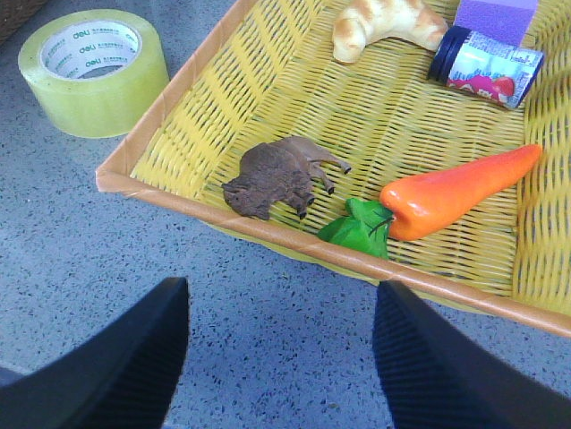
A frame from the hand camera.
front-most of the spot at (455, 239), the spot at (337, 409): The spot at (337, 409)
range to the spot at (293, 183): 0.298 meters
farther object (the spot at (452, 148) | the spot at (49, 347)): The spot at (452, 148)
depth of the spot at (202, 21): 0.459 meters
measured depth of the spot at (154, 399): 0.091 meters
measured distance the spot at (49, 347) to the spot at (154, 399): 0.219 meters
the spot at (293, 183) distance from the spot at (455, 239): 0.117 meters
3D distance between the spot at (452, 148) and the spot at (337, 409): 0.218 meters
